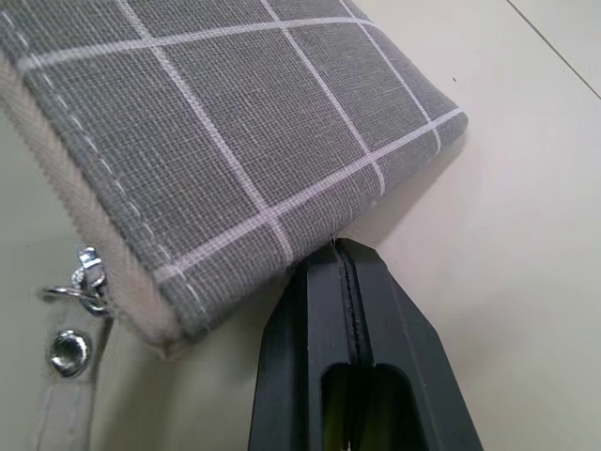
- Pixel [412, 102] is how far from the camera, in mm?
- 109 millimeters.
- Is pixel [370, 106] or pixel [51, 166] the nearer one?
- Pixel [51, 166].
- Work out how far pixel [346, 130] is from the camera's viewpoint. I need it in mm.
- 89 millimeters.
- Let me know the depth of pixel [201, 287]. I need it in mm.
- 60 millimeters.
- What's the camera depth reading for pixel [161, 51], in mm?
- 74 millimeters.
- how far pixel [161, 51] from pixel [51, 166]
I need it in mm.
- 32 millimeters.
